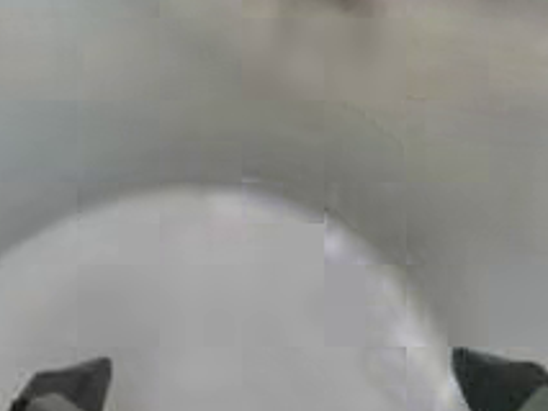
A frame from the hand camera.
Find the distance between the plate near (194, 294) and the camera. 423 mm.
Find the distance between the spot at pixel (394, 199) and the camera. 470 mm.
Find the distance between the spot at pixel (325, 296) and the camera. 441 mm.
